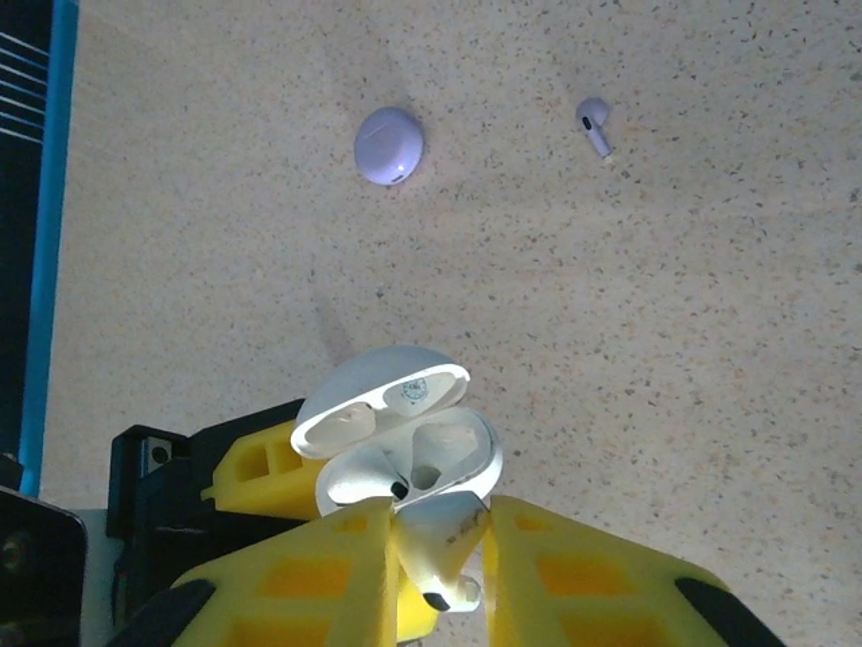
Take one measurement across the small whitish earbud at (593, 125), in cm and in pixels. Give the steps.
Real size ~ 2.6 cm
Edges: (592, 97), (594, 146)
Size in pixels = sqrt((594 - 592)**2 + (146 - 97)**2) = 49 px
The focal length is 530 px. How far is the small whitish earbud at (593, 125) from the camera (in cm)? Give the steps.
Distance from the camera = focal length * real size / size in pixels = 530 * 2.6 / 49 = 28.1 cm
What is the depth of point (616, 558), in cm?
6.8
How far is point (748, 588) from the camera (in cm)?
23.7
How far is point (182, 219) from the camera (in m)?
0.475
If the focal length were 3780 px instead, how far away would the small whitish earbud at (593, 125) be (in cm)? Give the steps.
Distance from the camera = focal length * real size / size in pixels = 3780 * 2.6 / 49 = 200.6 cm
